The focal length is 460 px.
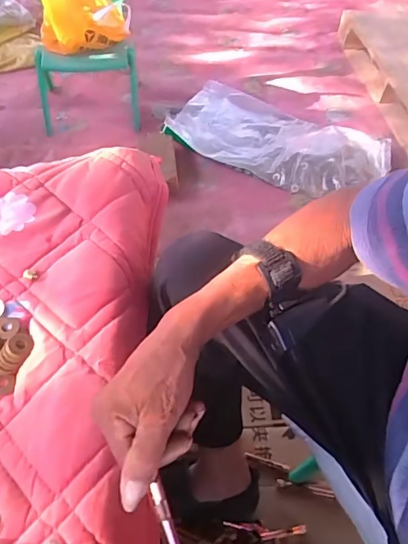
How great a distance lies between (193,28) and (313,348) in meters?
2.26

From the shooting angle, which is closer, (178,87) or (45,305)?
(45,305)

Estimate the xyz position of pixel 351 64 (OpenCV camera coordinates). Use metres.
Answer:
(0.706, -0.996, 2.135)

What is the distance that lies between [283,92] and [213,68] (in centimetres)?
34.9

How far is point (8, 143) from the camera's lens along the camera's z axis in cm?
145.1

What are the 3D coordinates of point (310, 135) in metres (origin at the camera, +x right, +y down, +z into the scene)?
(0.391, -0.503, 1.653)

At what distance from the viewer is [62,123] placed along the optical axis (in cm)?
163.8

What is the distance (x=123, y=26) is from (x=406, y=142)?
42.09 inches

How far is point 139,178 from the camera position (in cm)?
60.7

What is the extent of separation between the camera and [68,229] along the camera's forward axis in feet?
1.77

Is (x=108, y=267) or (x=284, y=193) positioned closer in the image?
(x=108, y=267)

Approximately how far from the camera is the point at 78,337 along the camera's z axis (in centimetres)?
46.0

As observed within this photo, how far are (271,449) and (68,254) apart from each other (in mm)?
589

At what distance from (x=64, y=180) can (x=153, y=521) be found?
0.39 meters

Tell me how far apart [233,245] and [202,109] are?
50.56 inches

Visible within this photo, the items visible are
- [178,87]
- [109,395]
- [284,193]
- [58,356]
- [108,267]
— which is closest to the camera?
[109,395]

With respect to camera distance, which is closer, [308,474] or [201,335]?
[201,335]

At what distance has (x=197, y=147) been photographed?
150.0 cm

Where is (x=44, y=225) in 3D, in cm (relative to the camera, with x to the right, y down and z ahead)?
(-18.9, -5.5, 53.7)

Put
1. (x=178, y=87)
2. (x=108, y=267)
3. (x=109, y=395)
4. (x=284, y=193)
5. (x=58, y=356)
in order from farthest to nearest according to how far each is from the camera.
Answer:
(x=178, y=87) > (x=284, y=193) > (x=108, y=267) > (x=58, y=356) > (x=109, y=395)

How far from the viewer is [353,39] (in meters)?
2.25

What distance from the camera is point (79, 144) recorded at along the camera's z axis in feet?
5.01

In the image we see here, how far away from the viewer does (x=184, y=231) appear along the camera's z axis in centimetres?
129.3
